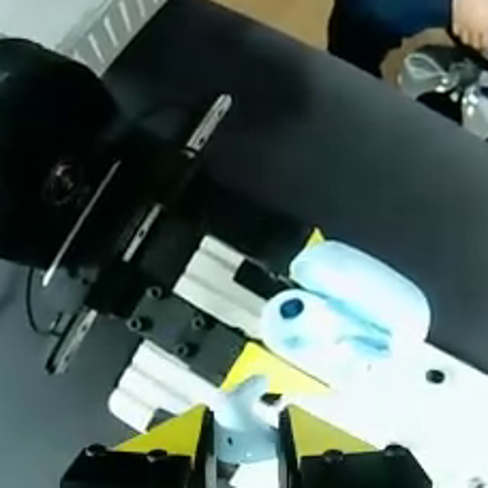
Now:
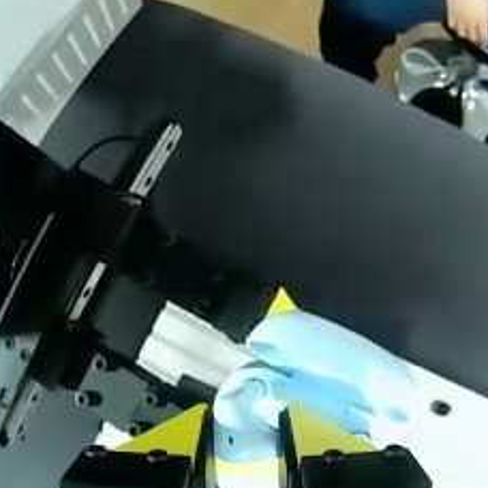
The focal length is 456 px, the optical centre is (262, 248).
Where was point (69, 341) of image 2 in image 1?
[125, 274]
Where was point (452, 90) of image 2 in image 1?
[453, 95]
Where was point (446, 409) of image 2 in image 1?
[440, 378]
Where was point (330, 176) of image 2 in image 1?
[341, 161]
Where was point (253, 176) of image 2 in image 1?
[270, 157]
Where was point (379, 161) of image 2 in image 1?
[386, 150]
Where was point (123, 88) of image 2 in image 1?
[151, 71]
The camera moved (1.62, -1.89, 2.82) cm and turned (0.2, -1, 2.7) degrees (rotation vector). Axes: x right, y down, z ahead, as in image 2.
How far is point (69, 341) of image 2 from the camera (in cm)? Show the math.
Same point in image 1: (125, 274)
Lens distortion: too large to triangulate
Estimated depth ~ 14.0 cm
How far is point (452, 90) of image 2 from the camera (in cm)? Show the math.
Same point in image 1: (453, 95)
Lens distortion: too large to triangulate
Estimated depth ~ 112.6 cm
